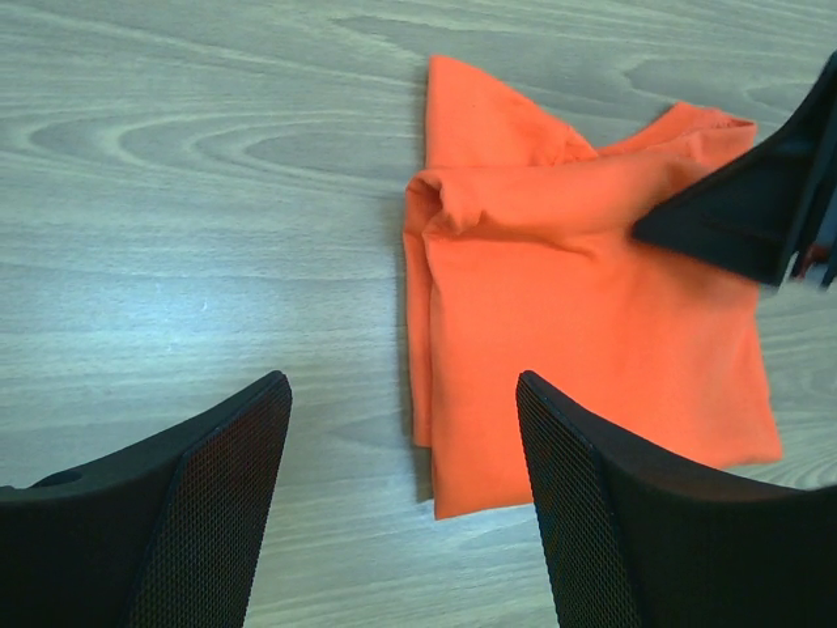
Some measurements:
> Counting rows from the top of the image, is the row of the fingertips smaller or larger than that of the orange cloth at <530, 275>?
larger
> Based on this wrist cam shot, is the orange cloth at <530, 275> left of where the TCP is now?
nope
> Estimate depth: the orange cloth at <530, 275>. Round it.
0.28 m
